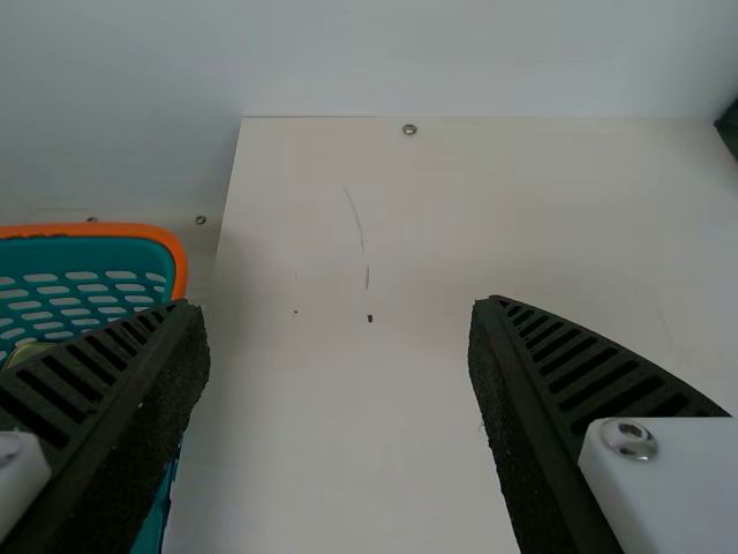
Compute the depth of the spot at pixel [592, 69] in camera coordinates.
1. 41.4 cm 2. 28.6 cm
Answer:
1
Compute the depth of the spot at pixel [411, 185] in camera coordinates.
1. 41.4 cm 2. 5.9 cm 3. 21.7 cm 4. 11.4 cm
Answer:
1
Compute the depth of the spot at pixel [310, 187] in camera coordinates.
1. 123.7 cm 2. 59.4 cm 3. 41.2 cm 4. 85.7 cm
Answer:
3
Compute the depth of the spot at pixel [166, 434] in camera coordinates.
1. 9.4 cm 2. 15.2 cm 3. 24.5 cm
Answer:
1
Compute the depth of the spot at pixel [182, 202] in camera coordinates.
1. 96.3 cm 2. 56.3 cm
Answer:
2
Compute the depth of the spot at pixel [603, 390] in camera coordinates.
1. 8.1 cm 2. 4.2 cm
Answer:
1
